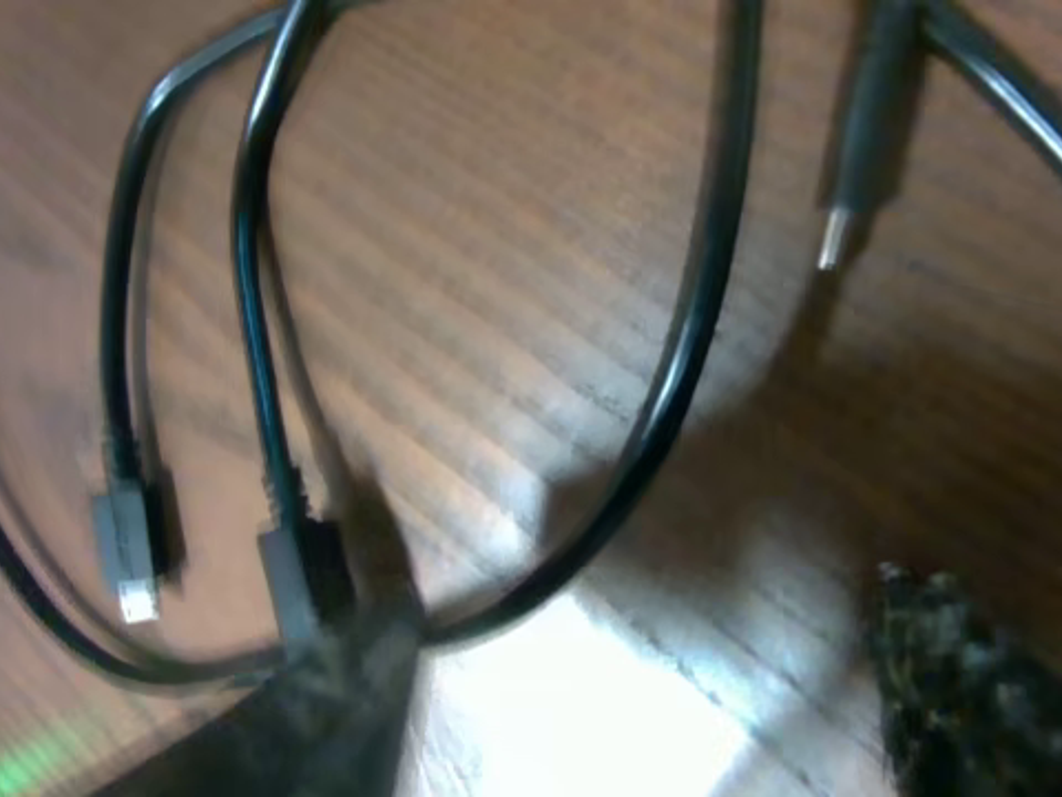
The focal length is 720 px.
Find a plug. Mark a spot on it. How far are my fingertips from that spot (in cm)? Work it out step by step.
Where the fingertips would meet: at (633, 659), depth ~ 9.5 cm
Plug: at (127, 539), depth ~ 14.6 cm
Ahead = object depth - fingertip depth = 14.6 - 9.5 = 5.1 cm
Right of the fingertips ~ -10.4 cm
Down from the fingertips ~ -0.5 cm
Total distance = sqrt(ahead**2 + right**2 + down**2) = sqrt(5.1**2 + (-10.4)**2 + (-0.5)**2) = 11.6 cm
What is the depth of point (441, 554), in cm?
12.4
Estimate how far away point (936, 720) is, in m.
0.082
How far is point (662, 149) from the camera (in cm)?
10.2
